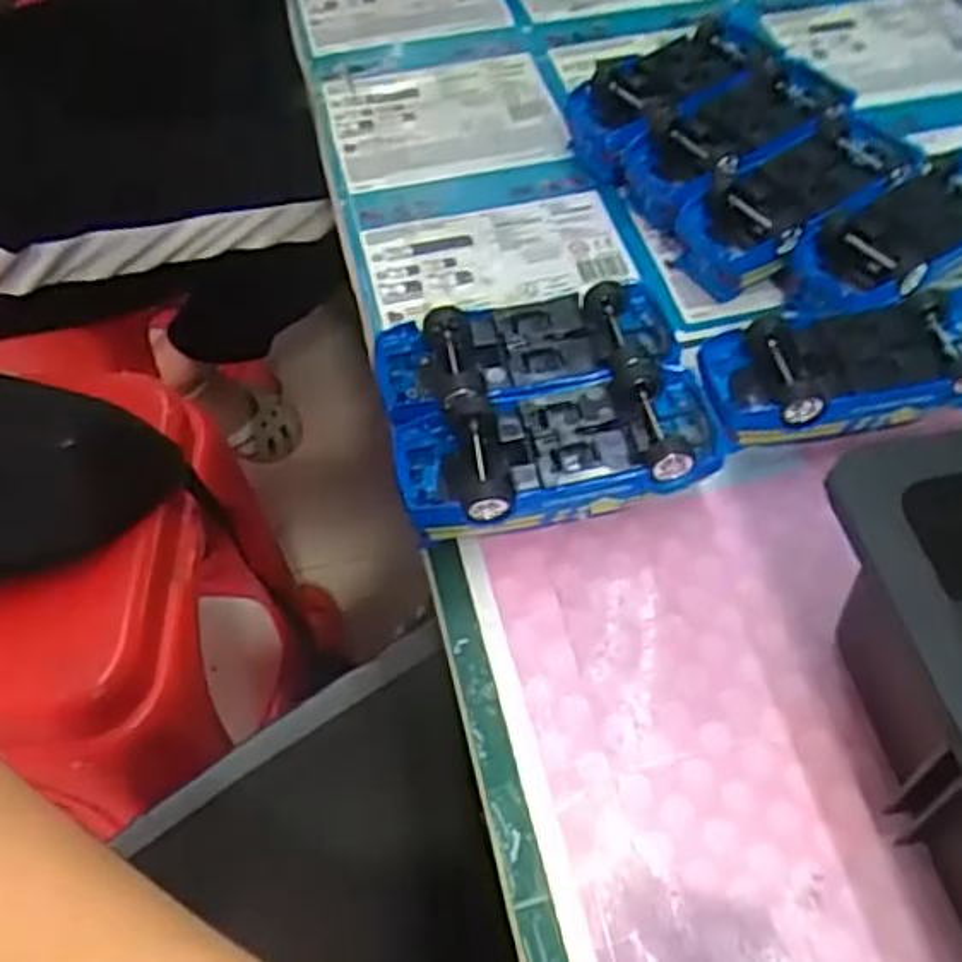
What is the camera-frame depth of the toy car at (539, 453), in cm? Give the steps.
Edges: (397, 488), (719, 424)
True size across the view: about 13.9 cm
Apparent size = sqrt((719 - 397)^2 + (488 - 424)^2) = 328 px
Focal length: about 960 px
Distance from the camera = focal length * true size / apparent size = 960 * 13.9 / 328 = 40.7 cm
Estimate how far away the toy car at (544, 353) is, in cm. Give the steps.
Edges: (376, 376), (663, 317)
True size across the view: about 13.3 cm
Apparent size = sqrt((663 - 376)^2 + (376 - 317)^2) = 293 px
Distance from the camera = focal length * true size / apparent size = 960 * 13.3 / 293 = 43.6 cm
